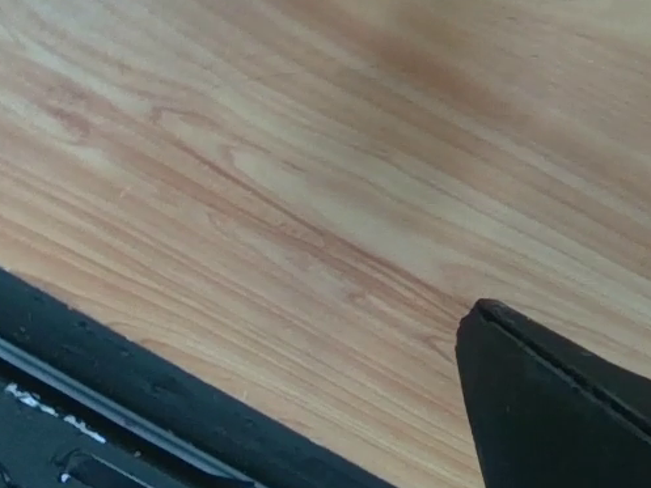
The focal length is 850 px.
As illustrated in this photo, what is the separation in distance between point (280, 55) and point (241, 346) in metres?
0.097

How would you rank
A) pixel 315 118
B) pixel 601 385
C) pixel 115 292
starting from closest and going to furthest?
pixel 601 385, pixel 315 118, pixel 115 292

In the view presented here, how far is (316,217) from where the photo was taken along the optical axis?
264 mm

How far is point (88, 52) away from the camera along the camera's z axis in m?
0.248

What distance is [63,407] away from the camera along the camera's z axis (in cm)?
29.4

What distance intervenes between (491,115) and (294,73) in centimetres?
5.8

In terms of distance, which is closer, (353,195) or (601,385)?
(601,385)

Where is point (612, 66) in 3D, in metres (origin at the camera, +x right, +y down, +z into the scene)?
(0.079, -0.050, 0.245)

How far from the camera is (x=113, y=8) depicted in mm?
243

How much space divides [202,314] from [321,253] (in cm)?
4.5

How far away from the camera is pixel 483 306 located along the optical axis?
0.139 meters

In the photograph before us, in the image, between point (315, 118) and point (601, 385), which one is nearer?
point (601, 385)

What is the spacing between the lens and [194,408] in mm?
296

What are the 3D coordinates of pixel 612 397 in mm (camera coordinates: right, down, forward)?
(31, 17, 99)

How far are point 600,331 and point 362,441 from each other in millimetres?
84

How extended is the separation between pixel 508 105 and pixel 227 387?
0.424ft

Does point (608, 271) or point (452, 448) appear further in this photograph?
point (452, 448)

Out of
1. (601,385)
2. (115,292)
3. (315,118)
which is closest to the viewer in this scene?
(601,385)

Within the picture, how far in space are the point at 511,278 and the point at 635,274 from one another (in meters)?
0.036

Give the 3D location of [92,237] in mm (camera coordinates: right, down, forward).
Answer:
(-77, -2, 269)

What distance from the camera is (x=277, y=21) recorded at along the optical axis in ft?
0.799

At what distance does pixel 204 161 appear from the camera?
25.9 centimetres

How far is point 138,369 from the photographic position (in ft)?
0.959
